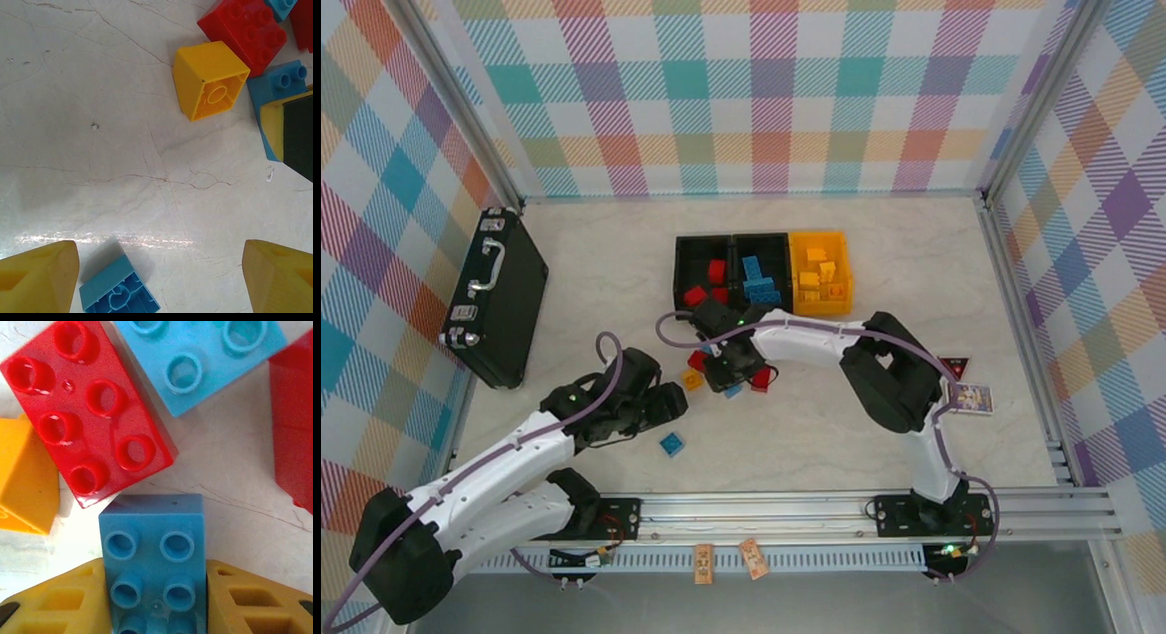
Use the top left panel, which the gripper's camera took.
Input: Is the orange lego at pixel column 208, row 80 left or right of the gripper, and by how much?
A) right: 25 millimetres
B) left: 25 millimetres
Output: A
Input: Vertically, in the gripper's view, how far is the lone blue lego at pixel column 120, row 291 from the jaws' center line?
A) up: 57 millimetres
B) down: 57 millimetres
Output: B
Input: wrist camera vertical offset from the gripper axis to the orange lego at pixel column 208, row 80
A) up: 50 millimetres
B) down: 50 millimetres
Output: A
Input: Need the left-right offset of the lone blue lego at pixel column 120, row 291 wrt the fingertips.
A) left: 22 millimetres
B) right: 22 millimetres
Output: A
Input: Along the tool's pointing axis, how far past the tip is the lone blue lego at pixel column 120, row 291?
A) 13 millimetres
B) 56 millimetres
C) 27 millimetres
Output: C
